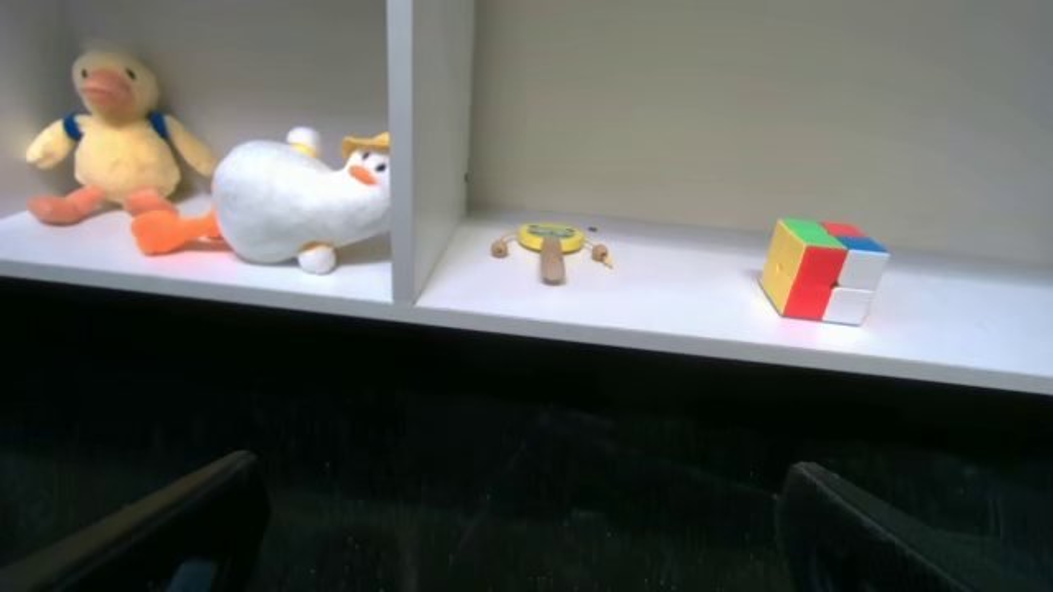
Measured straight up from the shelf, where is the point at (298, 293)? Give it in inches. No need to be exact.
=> Its height is 0 inches.
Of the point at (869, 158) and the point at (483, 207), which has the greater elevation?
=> The point at (869, 158) is higher.
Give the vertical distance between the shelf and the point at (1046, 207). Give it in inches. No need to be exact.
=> Its height is 2 inches.
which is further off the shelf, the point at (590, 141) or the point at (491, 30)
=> It's the point at (491, 30).
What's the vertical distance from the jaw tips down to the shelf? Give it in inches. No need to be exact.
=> The tips are 3 inches up.
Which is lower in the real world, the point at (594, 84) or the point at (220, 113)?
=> The point at (220, 113) is lower.
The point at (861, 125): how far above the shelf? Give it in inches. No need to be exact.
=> Its height is 4 inches.
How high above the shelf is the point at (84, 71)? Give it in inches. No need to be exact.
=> Its height is 4 inches.
